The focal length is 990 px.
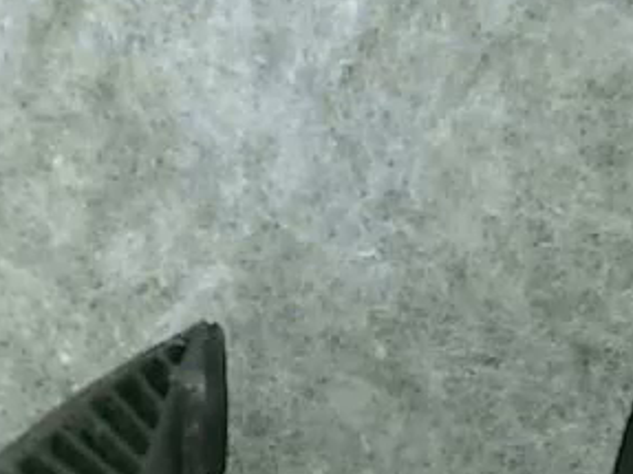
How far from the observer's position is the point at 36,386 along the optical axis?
0.414 ft

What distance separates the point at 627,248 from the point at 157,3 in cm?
7.6

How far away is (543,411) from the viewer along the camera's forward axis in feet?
0.467

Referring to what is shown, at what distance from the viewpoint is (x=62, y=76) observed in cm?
12.7

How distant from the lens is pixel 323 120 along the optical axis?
0.135 meters

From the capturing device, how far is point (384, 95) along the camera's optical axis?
0.138 meters

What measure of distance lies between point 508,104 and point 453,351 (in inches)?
1.42

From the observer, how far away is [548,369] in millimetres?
143

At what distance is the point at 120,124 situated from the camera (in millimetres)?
129

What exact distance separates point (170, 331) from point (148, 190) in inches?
0.73

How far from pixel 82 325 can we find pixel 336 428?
0.036 meters

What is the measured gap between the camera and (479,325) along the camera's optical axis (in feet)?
0.460

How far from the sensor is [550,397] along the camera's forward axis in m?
0.143

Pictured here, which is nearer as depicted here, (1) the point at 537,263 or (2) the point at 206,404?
(2) the point at 206,404

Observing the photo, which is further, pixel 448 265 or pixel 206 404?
pixel 448 265

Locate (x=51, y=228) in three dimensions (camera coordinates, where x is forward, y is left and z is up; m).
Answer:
(0.127, 0.034, 0.001)

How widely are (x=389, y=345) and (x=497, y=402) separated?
1.8 cm

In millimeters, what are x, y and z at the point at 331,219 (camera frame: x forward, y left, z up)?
(135, -2, 2)

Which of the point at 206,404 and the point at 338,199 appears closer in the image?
the point at 206,404

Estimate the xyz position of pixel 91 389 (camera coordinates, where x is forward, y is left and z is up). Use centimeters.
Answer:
(10.7, 2.4, -1.6)
